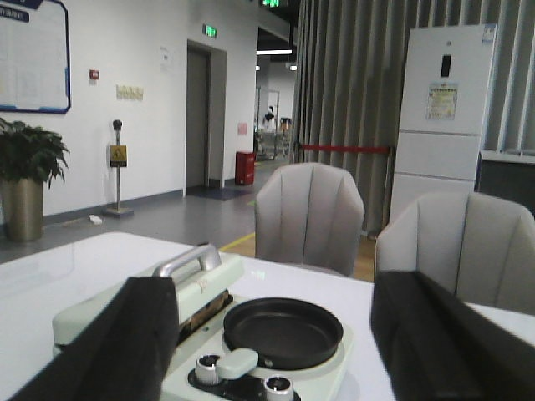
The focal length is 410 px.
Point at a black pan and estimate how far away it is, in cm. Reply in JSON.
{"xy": [294, 334], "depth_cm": 57.5}
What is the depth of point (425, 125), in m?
2.998
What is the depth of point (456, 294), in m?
1.254
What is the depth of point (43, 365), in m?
0.576
